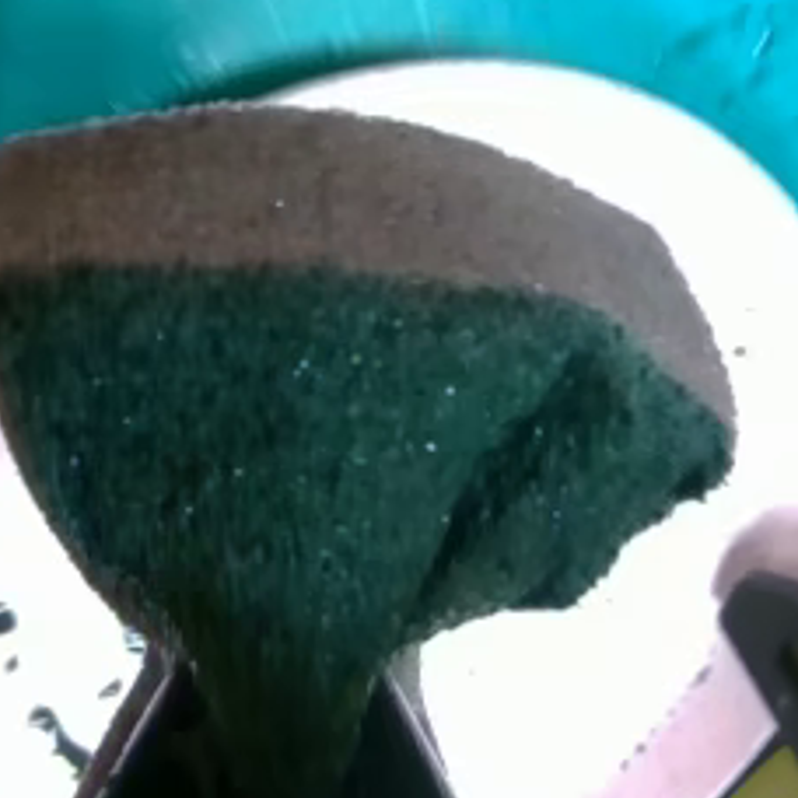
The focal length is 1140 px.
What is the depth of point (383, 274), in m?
0.08
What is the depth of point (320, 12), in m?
0.20
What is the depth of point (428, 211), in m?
0.08
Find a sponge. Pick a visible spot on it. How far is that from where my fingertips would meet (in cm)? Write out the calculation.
Where the fingertips would meet: at (261, 703), depth ~ 9.5 cm
Sponge: at (351, 362), depth ~ 7.6 cm
Ahead = object depth - fingertip depth = 7.6 - 9.5 = -1.9 cm
Right of the fingertips ~ 0.6 cm
Down from the fingertips ~ -3.0 cm
Straight-line distance = sqrt(ahead**2 + right**2 + down**2) = sqrt((-1.9)**2 + 0.6**2 + (-3.0)**2) = 3.6 cm
